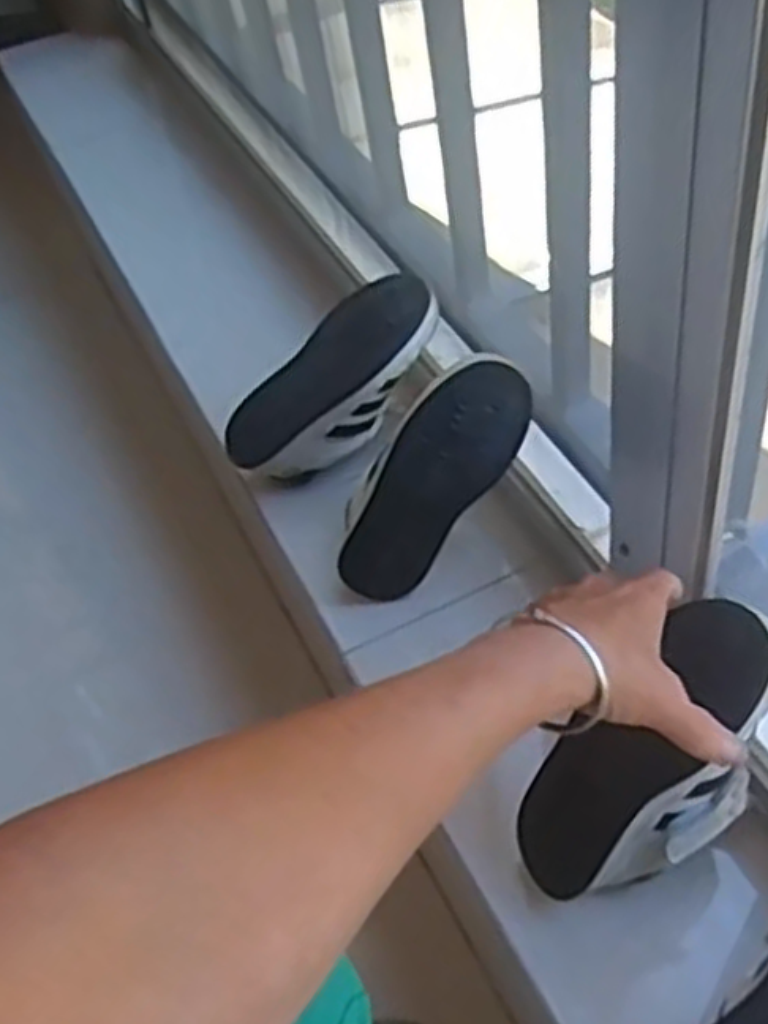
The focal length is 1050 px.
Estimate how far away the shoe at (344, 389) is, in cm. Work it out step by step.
Opposite edges: (427, 286), (243, 472)
Actual size across the view ≈ 19.8 cm
Size in pixels = √((427 − 243)² + (472 − 286)²) = 262 px
Distance from the camera = focal length × actual size / size in pixels = 1050 × 19.8 / 262 = 79.4 cm
